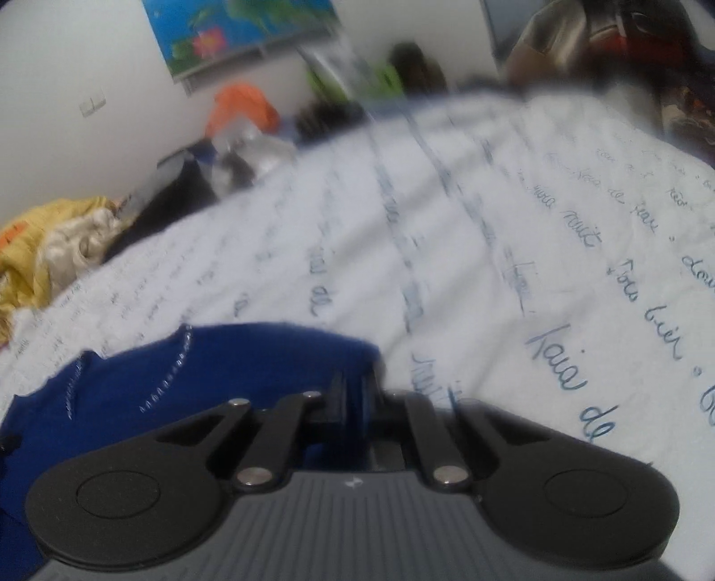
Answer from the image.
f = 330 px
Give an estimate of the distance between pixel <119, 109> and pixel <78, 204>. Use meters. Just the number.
1.3
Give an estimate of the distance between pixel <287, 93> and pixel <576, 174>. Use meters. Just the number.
2.2
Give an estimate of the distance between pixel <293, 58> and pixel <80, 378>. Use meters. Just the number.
2.3
